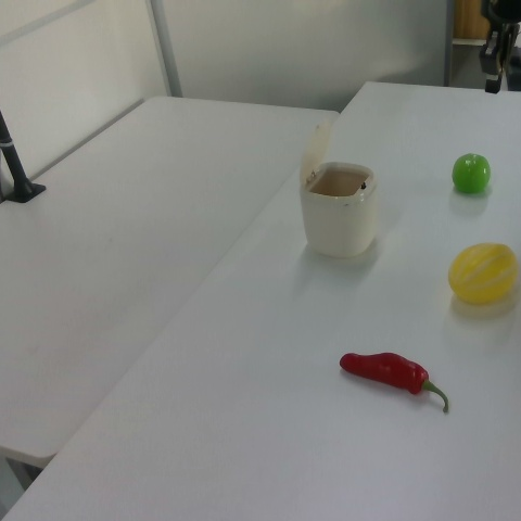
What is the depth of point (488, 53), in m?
1.00
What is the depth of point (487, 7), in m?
0.98
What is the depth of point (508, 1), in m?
0.96
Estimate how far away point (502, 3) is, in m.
0.96
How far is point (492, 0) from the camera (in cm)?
96.9
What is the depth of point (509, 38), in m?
1.01
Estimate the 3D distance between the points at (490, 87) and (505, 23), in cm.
12.0
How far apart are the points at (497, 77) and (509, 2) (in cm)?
13.4
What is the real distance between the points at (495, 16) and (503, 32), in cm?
2.7
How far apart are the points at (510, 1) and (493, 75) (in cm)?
12.9
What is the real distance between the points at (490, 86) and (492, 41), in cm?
9.4
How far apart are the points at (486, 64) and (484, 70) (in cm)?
2.0
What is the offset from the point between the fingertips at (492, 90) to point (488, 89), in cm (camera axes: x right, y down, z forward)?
-0.8, 0.1, -1.2
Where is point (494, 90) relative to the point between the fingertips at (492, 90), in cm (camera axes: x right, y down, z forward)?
0.0, 0.4, -1.5
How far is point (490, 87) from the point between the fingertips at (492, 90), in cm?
1.7
